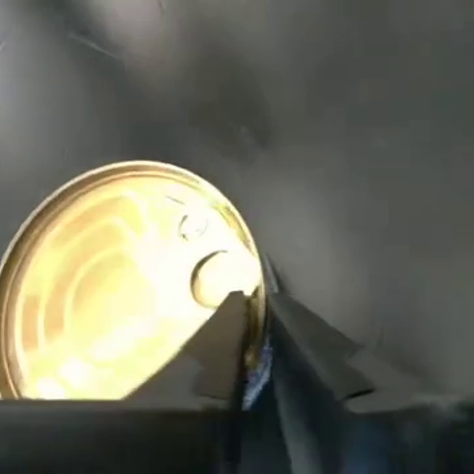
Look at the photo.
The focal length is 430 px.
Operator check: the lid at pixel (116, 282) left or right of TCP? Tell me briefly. To line up with the lid at pixel (116, 282), the gripper must shift left.
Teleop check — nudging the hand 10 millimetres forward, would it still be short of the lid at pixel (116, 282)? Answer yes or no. Yes
